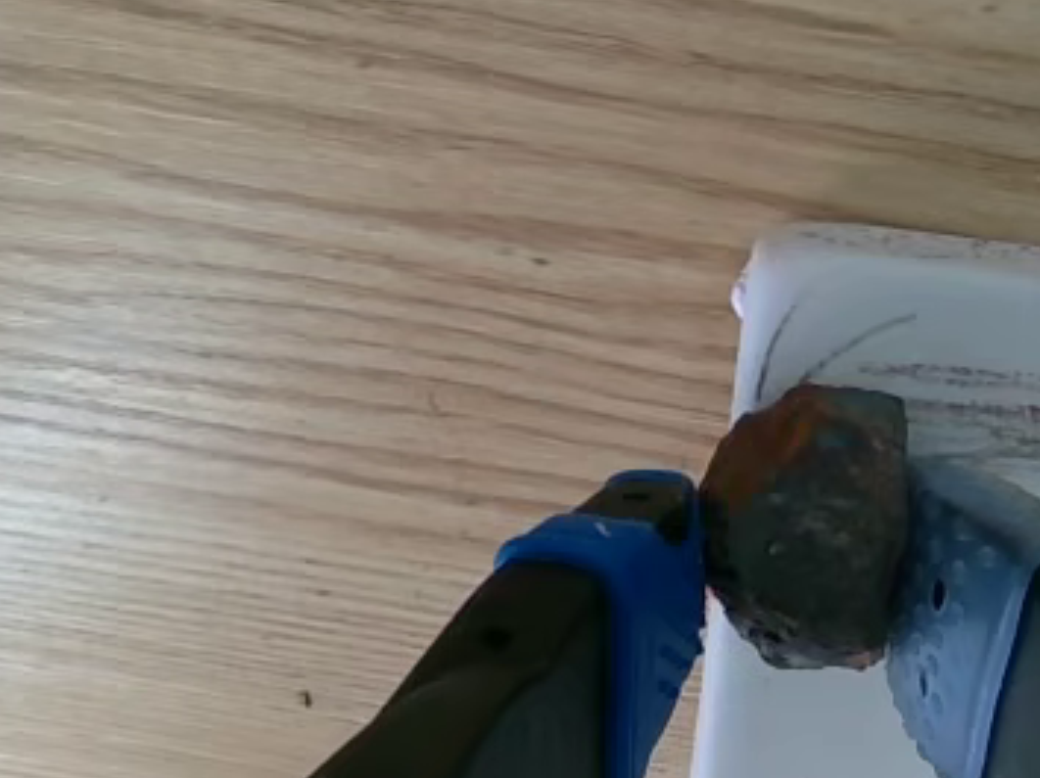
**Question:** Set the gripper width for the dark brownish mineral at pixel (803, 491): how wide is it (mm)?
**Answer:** about 22 millimetres

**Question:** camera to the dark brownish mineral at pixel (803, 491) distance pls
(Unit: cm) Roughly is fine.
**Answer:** about 12 centimetres

